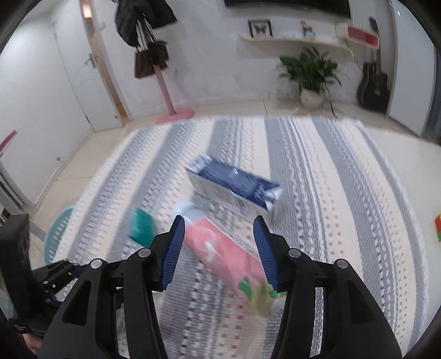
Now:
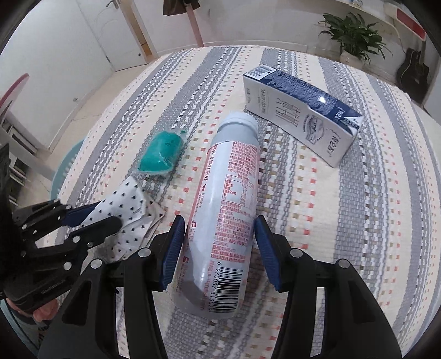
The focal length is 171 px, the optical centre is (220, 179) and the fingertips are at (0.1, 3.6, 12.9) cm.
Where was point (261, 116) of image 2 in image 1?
[205, 197]
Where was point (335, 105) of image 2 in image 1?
[256, 185]
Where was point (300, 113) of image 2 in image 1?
[229, 196]
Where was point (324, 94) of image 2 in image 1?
[249, 177]
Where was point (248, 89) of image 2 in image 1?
[191, 179]
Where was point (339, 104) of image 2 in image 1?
[261, 183]
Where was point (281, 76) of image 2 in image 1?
[215, 166]
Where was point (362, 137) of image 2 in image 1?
[298, 194]
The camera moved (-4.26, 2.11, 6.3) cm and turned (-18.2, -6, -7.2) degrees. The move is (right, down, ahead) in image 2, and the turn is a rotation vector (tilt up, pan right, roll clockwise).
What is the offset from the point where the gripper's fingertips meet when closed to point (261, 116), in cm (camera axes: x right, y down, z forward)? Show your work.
Match in image 1: (205, 197)
Lens distortion: small
With the camera's turn undone = (205, 197) rotated by (18.2, 6, 7.2) degrees = (224, 141)
Shift in x = 224 - 261 = -37 px
Pixels from centre = 224 - 220 = 4 px
Depth = (focal length × move right - pixels from centre × move ahead) / shift = (171 × (-4.26) - 4 × 6.3) / (-37) = (-728.46 - 25.2) / (-37) = -753.66 / (-37) = 20.4 cm
Right of the camera ≈ 5.2 cm
Down from the camera ≈ -8.0 cm
Offset = (right, down, depth) - fingertips = (5.2, -8.0, 20.4) - (0.1, 3.6, 12.9) = (5.1, -11.6, 7.5) cm
Between the fingers? no
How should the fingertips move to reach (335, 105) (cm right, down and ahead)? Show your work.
Match in image 1: (256, 185)
Lens distortion: too large to triangulate
Estimated depth ≈ 12.4 cm
Right of the camera ≈ 10.9 cm
Down from the camera ≈ -7.1 cm
Offset = (right, down, depth) - fingertips = (10.9, -7.1, 12.4) - (0.1, 3.6, 12.9) = (10.8, -10.7, -0.5) cm
Between the fingers? no
